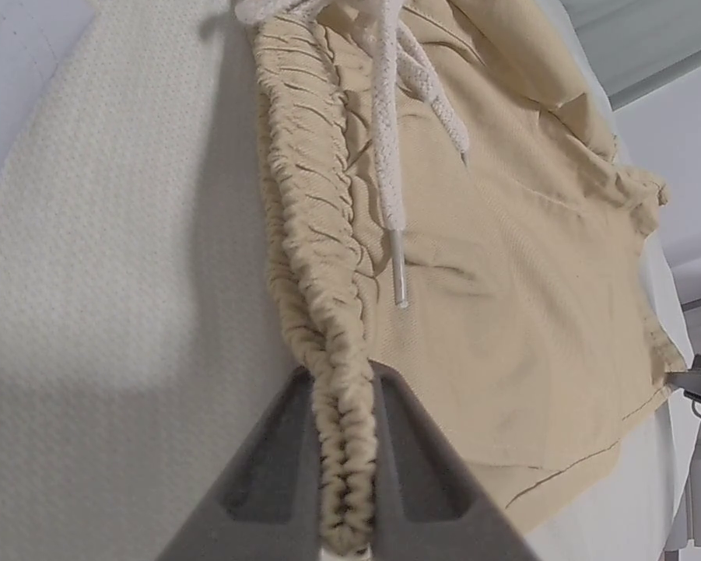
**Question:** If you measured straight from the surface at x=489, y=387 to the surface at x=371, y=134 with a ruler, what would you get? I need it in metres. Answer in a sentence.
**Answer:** Measured point to point, the surface at x=489, y=387 and the surface at x=371, y=134 are 0.102 metres apart.

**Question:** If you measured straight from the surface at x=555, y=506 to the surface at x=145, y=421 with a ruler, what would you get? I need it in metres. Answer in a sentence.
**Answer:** Measured point to point, the surface at x=555, y=506 and the surface at x=145, y=421 are 0.184 metres apart.

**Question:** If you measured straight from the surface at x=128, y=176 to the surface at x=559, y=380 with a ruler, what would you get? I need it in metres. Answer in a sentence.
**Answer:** Measured point to point, the surface at x=128, y=176 and the surface at x=559, y=380 are 0.202 metres apart.

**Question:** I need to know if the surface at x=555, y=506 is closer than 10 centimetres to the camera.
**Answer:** nope

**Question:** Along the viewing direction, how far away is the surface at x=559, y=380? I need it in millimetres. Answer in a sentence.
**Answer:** The surface at x=559, y=380 lies at roughly 193 millimetres from the camera.

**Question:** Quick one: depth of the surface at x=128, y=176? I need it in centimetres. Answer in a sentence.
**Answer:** The surface at x=128, y=176 sits 7.9 centimetres from the camera.

